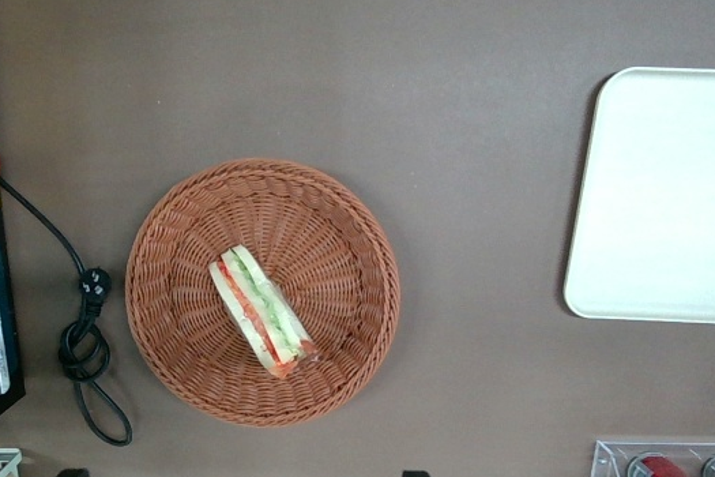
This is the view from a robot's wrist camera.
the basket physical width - 29 cm.
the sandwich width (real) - 5 cm.
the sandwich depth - 52 cm.
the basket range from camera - 58 cm.
